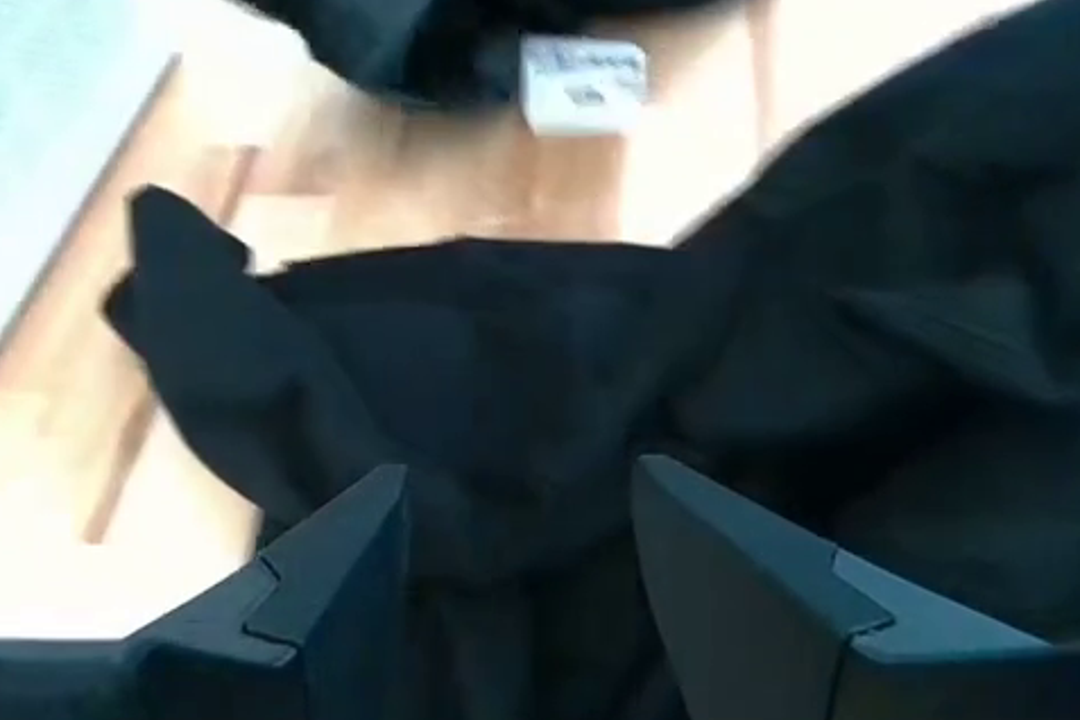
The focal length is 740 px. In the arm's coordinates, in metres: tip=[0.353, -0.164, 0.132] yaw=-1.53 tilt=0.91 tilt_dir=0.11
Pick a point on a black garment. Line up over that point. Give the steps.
Black garment: at (413, 23)
Going straight down, the gripper lands at: (536, 644)
Error right in the picture ~ -0.036 m
Error up in the picture ~ 0.234 m
Picture right, in the arm's axes = (cos(yaw), sin(yaw)) = (cos(-1.53), sin(-1.53)) = (0.041, -0.999)
Picture up, in the arm's axes = (-sin(yaw), cos(yaw)) = (0.999, 0.041)
Move = error right * picture right + error up * picture up = -0.036 * (0.041, -0.999) + 0.234 * (0.999, 0.041) = (0.232, 0.046) m
New position = tip + move = (0.353, -0.164) + (0.232, 0.046) = (0.585, -0.118) m
Length of the move = sqrt(0.232**2 + 0.046**2) = 0.237 m
Lined up already (within 0.02 m)? 0.237 >= 0.02, so no
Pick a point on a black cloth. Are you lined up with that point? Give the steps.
Black cloth: at (890, 349)
Going straight down, the gripper lands at: (536, 644)
Error right in the picture ~ 0.085 m
Error up in the picture ~ 0.052 m
Picture right, in the arm's axes = (cos(yaw), sin(yaw)) = (cos(-1.53), sin(-1.53)) = (0.041, -0.999)
Picture up, in the arm's axes = (-sin(yaw), cos(yaw)) = (0.999, 0.041)
Move = error right * picture right + error up * picture up = 0.085 * (0.041, -0.999) + 0.052 * (0.999, 0.041) = (0.055, -0.083) m
New position = tip + move = (0.353, -0.164) + (0.055, -0.083) = (0.408, -0.247) m
Length of the move = sqrt(0.055**2 + (-0.083)**2) = 0.100 m
Lined up (within 0.02 m)? 0.100 >= 0.02, so no
